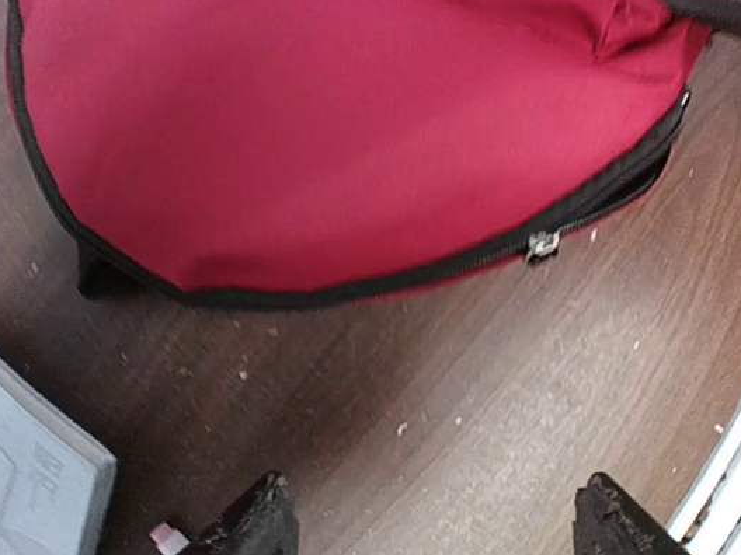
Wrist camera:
<question>Would the white-paged book at (42, 477) have to shift left in the image to move horizontally toward the black zipper track at (632, 175)?</question>
<answer>no</answer>
<question>In a Ken Burns effect going from the white-paged book at (42, 477) to the black zipper track at (632, 175), does the view drift right or left?</question>
<answer>right</answer>
